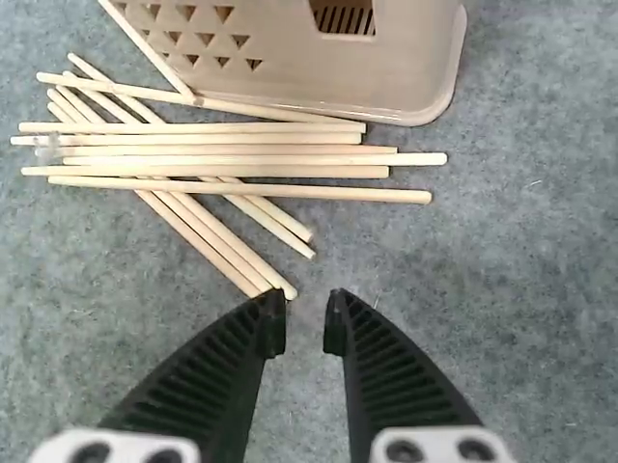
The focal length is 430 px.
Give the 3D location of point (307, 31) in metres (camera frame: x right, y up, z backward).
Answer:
(-0.004, 0.076, -0.166)

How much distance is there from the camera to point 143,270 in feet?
0.723

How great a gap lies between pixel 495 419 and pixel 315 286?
8.9cm

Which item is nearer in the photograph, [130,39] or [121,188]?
[121,188]

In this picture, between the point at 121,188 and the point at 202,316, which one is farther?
the point at 121,188

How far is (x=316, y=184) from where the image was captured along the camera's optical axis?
0.215m

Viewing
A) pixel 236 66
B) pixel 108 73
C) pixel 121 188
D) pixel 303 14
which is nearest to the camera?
pixel 303 14

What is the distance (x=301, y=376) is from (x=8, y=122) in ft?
0.810

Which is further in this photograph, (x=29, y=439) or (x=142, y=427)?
(x=29, y=439)

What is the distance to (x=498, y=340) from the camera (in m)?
0.174

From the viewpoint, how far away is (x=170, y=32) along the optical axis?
0.632 feet

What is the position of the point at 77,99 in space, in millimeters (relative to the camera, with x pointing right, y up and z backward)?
(-143, 79, -259)

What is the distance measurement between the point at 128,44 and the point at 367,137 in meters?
0.167

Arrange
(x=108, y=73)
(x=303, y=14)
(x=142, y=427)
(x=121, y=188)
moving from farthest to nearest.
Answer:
(x=108, y=73), (x=121, y=188), (x=303, y=14), (x=142, y=427)

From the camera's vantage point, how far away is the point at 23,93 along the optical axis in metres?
0.280

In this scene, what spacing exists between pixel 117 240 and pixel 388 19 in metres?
0.170

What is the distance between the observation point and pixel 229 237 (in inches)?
8.31

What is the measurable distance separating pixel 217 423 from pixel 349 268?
12.1 cm

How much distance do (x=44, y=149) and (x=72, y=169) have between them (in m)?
0.025

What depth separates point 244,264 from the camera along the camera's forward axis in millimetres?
206

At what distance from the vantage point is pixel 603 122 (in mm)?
192

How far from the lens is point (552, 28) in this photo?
0.695ft

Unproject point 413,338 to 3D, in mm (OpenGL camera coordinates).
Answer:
(40, -45, -183)
